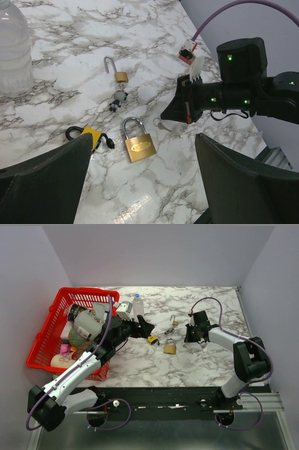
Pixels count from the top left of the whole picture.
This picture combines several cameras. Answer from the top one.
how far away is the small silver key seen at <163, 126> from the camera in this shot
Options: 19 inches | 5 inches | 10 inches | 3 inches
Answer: 19 inches
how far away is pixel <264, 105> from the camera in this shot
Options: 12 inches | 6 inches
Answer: 12 inches
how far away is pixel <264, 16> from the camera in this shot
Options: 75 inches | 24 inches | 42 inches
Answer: 24 inches
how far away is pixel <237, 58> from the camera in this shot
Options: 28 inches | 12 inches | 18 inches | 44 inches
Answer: 12 inches
